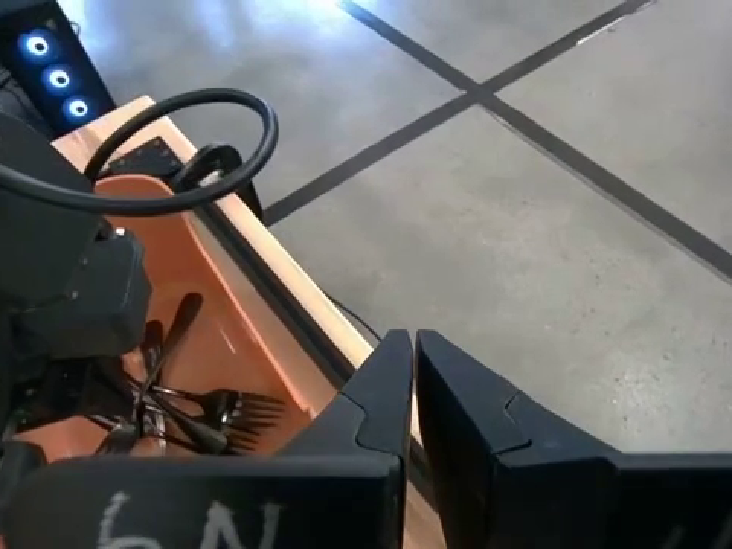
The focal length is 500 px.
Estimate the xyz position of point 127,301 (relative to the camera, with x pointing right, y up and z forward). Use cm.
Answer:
(-10.8, -1.2, 22.5)

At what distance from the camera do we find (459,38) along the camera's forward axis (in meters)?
2.061

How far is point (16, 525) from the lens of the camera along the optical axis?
0.035 meters

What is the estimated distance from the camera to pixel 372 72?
1.992 meters

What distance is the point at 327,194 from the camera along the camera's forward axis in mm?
1643

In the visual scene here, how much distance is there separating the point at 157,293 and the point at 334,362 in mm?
181

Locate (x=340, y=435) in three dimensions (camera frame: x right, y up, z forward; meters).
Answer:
(-0.003, -0.020, 0.063)

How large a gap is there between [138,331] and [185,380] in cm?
17.6

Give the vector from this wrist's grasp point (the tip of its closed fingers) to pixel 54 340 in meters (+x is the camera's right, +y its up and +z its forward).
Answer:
(-0.154, -0.013, 0.118)

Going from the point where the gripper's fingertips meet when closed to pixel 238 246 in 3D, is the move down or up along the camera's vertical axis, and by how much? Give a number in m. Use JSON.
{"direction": "up", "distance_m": 0.044}

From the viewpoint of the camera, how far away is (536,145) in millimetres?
1680

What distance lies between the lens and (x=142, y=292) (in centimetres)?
24.5

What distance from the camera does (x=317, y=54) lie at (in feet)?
6.883

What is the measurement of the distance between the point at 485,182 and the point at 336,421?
1622 mm

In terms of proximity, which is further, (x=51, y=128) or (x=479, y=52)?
(x=479, y=52)

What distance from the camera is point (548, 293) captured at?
1.363 metres

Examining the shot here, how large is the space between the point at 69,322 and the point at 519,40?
2189 mm

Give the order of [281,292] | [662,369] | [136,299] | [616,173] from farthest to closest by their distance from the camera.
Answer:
1. [616,173]
2. [662,369]
3. [281,292]
4. [136,299]

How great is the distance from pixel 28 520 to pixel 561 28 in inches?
94.89

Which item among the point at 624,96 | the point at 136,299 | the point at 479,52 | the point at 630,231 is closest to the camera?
the point at 136,299

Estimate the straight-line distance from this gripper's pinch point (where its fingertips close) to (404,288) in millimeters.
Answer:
1305

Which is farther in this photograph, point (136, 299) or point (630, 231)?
point (630, 231)

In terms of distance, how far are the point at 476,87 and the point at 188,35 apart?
136.5 centimetres

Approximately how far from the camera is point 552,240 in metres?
1.458

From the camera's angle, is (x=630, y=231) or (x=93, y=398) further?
(x=630, y=231)

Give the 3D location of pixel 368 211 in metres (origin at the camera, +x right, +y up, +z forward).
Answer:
(0.008, 0.201, 1.582)

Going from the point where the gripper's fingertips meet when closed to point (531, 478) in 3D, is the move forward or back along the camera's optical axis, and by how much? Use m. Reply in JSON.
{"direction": "back", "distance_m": 0.056}
